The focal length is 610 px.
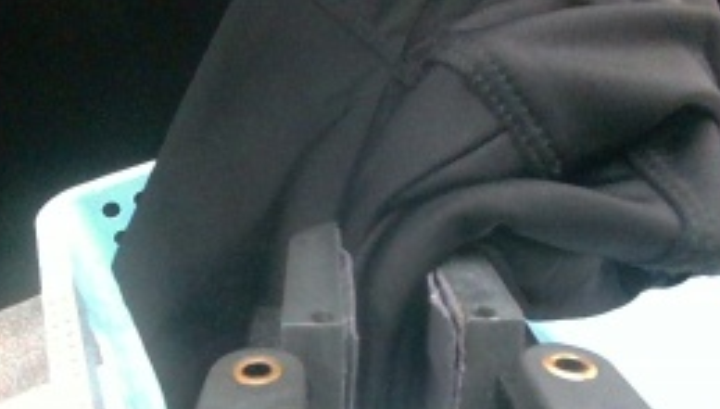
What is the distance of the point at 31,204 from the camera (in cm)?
105.9

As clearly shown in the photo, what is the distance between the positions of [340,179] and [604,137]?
5.8 centimetres

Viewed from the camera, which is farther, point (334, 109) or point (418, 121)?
point (334, 109)

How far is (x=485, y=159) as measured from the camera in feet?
0.350

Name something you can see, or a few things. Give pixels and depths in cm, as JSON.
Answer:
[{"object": "garment", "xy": [485, 87], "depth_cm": 11.0}]

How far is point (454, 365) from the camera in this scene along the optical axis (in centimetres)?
8.3

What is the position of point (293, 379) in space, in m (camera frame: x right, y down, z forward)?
(-0.008, 0.021, 0.072)

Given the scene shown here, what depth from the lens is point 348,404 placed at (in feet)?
0.274

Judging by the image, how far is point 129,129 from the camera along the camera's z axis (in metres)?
1.055

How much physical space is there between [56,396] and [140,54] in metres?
0.930

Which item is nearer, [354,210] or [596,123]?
[596,123]

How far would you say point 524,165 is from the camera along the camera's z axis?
10.8 cm

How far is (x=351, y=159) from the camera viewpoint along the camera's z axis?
140 mm

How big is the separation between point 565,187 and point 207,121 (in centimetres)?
10.1

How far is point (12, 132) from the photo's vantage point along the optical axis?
0.977m

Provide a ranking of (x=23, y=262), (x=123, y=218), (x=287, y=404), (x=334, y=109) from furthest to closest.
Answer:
1. (x=23, y=262)
2. (x=123, y=218)
3. (x=334, y=109)
4. (x=287, y=404)

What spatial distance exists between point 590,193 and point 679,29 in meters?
0.041

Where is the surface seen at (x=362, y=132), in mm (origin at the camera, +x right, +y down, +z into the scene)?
(0, -16, 141)
